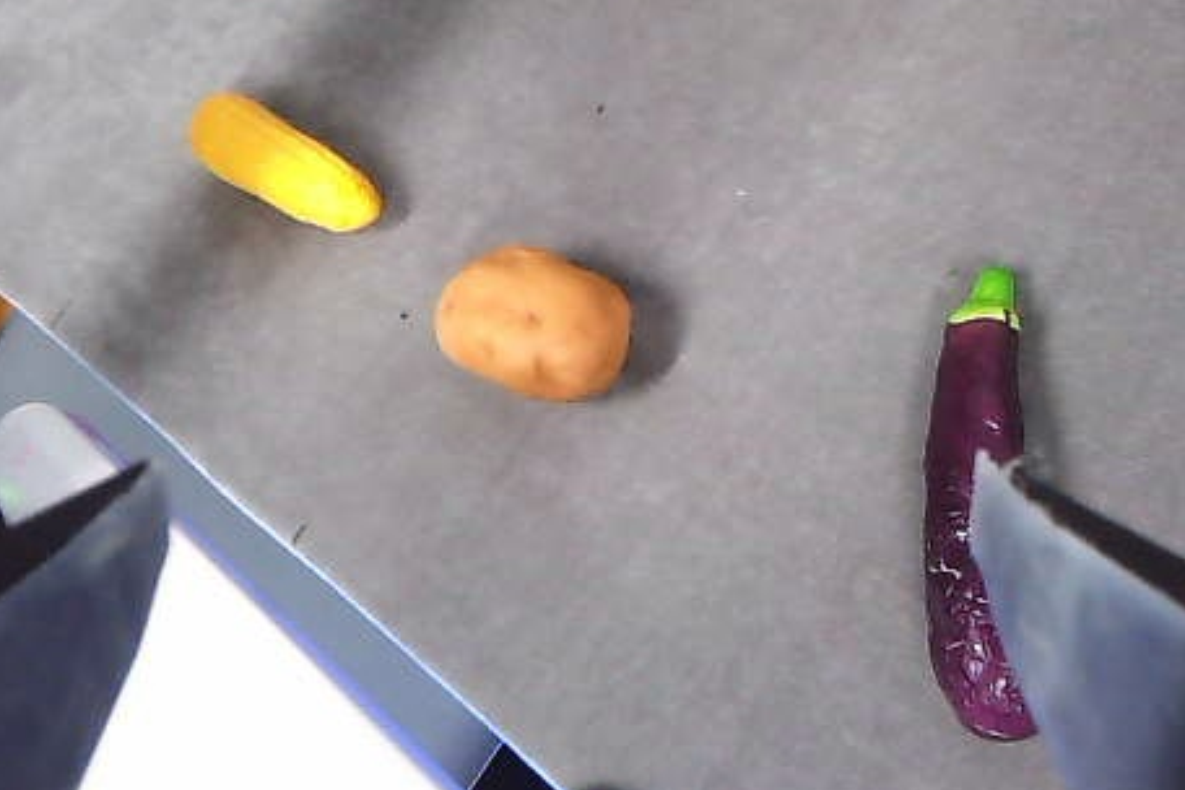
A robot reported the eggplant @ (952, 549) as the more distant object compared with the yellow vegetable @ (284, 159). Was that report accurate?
no
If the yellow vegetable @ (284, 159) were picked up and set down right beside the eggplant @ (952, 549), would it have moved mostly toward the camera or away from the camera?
toward the camera
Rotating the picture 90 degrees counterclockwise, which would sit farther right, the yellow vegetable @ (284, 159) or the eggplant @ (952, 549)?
the eggplant
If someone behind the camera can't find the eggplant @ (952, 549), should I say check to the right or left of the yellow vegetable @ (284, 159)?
right
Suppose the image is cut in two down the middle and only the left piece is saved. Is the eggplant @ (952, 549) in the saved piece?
no
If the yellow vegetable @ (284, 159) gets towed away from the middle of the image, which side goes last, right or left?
right
